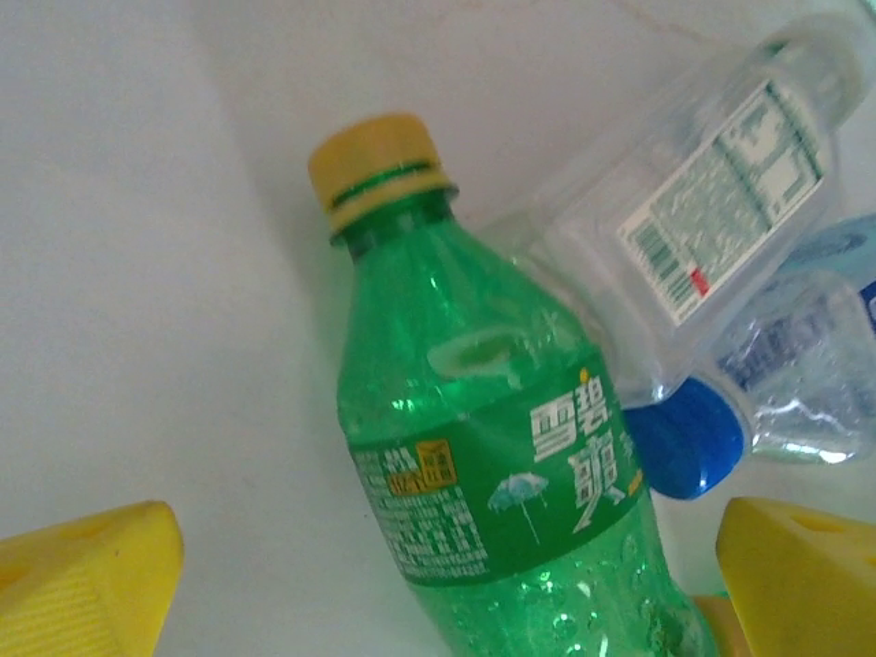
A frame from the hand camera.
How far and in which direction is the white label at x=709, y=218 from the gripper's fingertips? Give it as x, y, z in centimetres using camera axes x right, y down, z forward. (6.0, -6.0, 2.8)
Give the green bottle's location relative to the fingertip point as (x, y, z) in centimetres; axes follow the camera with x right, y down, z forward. (0.6, -2.0, 0.5)
